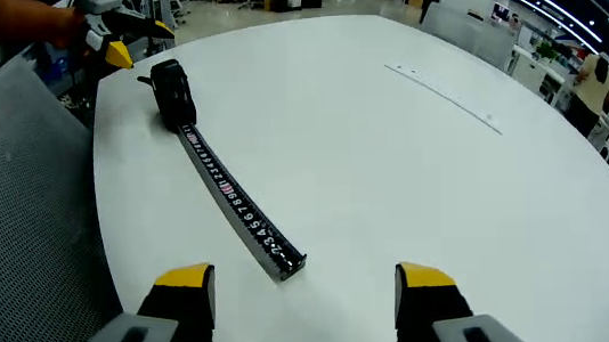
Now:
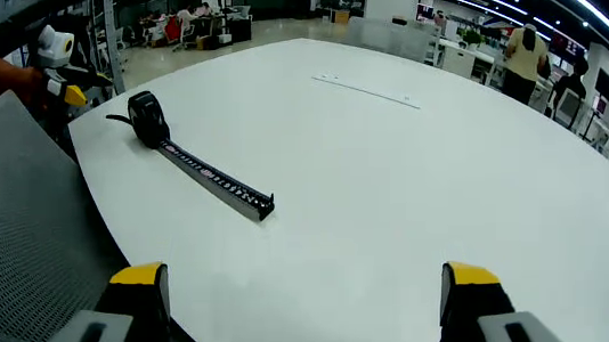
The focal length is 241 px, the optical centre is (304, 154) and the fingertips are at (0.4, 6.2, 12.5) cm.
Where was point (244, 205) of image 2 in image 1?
[267, 253]
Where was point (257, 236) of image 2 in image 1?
[275, 298]
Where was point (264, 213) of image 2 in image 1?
[291, 269]
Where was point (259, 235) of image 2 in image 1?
[278, 297]
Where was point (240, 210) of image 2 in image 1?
[260, 255]
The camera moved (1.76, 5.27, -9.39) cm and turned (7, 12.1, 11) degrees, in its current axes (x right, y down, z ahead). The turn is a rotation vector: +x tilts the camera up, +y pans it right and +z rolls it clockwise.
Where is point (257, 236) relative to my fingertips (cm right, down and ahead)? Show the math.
Match in image 1: (275, 298)
Lens distortion: too large to triangulate
Depth ≈ 23.3 cm
Right of the camera ≈ -4.9 cm
Down from the camera ≈ 8.4 cm
From the fingertips = (right, down, depth) - fingertips = (-4.9, 8.4, 23.3) - (0.4, 6.2, 12.5) = (-5.3, 2.2, 10.8) cm
Between the fingers? no
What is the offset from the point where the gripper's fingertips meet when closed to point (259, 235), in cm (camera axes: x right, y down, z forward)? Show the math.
Match in image 1: (278, 297)
Lens distortion: too large to triangulate
Depth ≈ 23.5 cm
Right of the camera ≈ -4.7 cm
Down from the camera ≈ 8.3 cm
From the fingertips = (right, down, depth) - fingertips = (-4.7, 8.3, 23.5) - (0.4, 6.2, 12.5) = (-5.1, 2.1, 11.0) cm
Between the fingers? no
